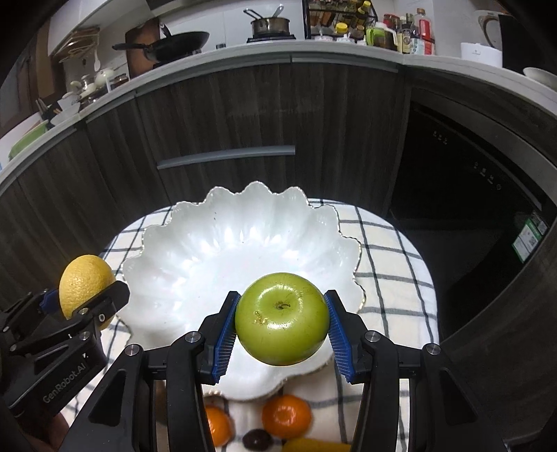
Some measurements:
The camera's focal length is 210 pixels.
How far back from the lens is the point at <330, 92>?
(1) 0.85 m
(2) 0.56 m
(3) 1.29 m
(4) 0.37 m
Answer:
2
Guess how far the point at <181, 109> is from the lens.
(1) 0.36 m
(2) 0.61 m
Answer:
2
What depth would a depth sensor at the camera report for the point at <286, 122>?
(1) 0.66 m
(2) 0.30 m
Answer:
1
